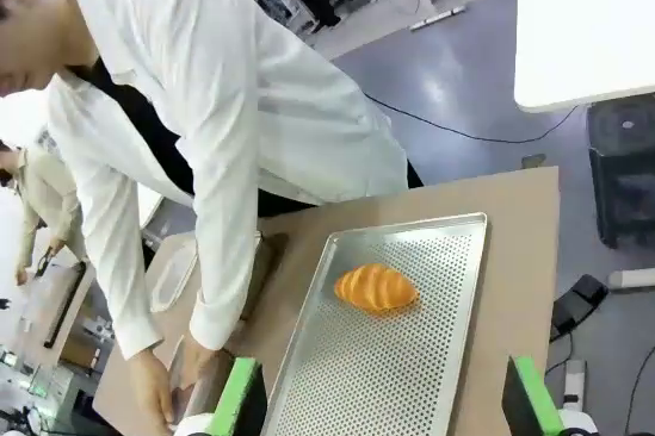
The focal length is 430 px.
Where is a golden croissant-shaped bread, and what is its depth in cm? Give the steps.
Position in the image: (372, 287)
Opposite edges: (366, 309), (387, 267)
Span in the image = sqrt((387 - 366)^2 + (309 - 267)^2) = 47 px
Physical span: about 6.8 cm
Distance from the camera = focal length * physical span / span in the image = 430 * 6.8 / 47 = 62.2 cm
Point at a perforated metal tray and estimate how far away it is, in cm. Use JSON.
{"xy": [359, 413], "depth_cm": 54.7}
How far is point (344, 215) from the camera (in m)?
0.810
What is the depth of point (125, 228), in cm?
72.1
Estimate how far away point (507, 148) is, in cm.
196.0
